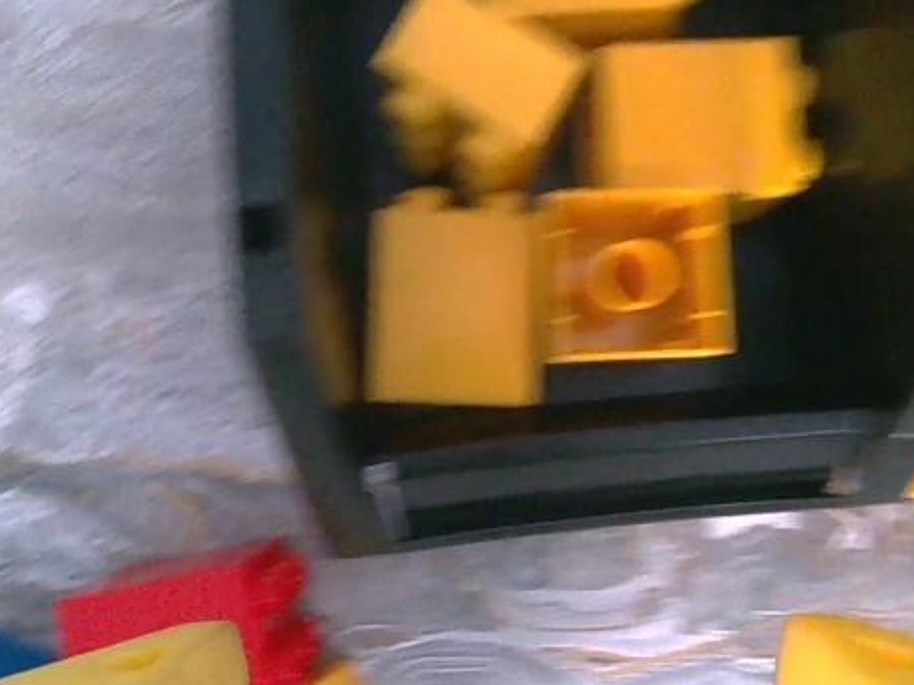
Query: Based on this camera view, which vertical direction (down or up) decreases the gripper's distance from the yellow brick located at (483, 79)? Answer in JSON.
Result: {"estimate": "up"}
Query: If the gripper were moved 19 centimeters forward, would its fingertips stop short of the yellow brick located at (483, 79)? Answer in JSON.
Result: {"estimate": false}
